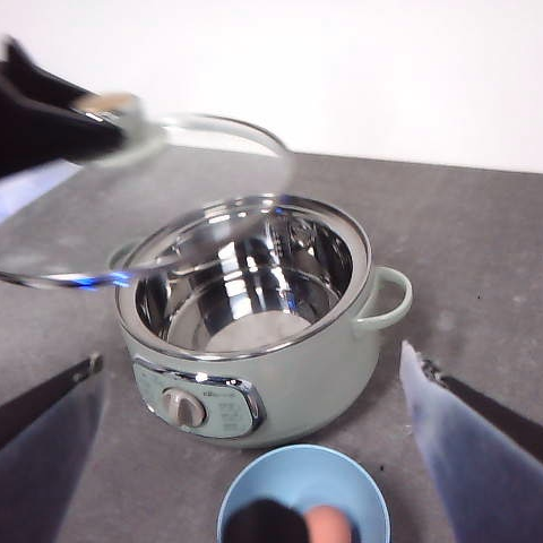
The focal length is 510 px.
Q: Before approaching the egg, how far must I move horizontally and vertically to be lined up? Measure in centimetres. Format: JSON Count right and down as positive.
A: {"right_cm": 5.0, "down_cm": 23.3}
Q: The egg: still ahead of the fingertips after they advance 9 cm in the direction they face? Format: JSON
A: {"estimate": true}
